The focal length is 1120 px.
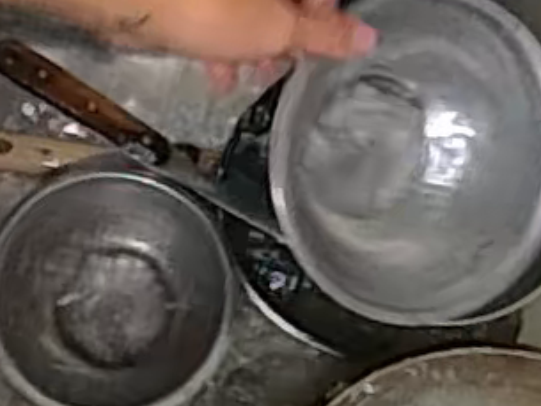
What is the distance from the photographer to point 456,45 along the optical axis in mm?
600

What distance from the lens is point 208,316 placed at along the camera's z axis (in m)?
0.714

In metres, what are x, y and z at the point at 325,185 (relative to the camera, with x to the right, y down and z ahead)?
(0.031, -0.010, 0.638)

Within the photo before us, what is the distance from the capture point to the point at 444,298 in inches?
23.94

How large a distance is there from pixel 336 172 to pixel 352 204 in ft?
0.070

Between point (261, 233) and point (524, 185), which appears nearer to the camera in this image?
point (524, 185)

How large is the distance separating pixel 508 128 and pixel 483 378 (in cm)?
14.5

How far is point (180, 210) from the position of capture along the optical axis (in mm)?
715

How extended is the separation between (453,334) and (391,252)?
71 mm

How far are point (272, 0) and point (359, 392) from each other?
0.809ft

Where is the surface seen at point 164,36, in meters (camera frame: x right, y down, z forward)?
(-0.047, -0.073, 0.489)

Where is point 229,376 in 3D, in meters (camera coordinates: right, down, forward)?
(-0.025, 0.107, 0.689)

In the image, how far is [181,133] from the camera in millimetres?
727

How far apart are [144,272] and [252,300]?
0.073m

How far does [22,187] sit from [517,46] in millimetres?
325

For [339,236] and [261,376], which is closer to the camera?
[339,236]

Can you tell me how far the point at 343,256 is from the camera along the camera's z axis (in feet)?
2.009

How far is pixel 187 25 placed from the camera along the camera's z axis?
1.593 ft

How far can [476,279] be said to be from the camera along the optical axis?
613 mm

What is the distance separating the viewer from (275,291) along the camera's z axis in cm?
69.9

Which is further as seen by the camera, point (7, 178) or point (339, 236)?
point (7, 178)
